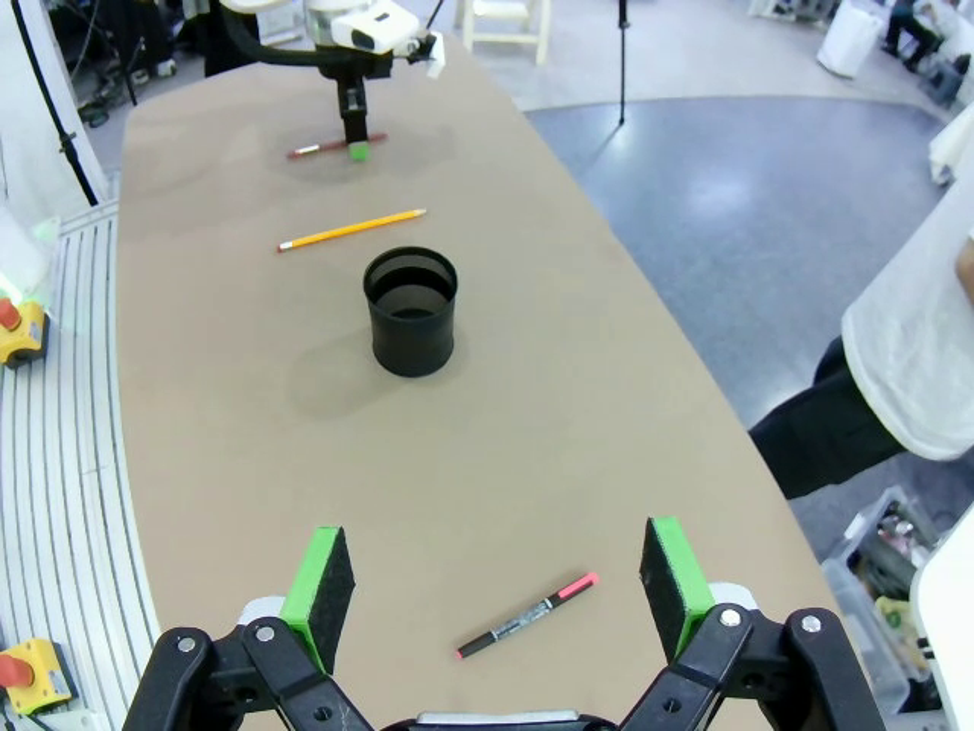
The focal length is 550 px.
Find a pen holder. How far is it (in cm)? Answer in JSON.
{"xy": [411, 282], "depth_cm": 52.2}
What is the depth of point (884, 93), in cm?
328.6
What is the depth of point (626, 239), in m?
1.972
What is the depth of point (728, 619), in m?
0.093
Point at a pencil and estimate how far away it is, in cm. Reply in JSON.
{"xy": [417, 212], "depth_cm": 63.8}
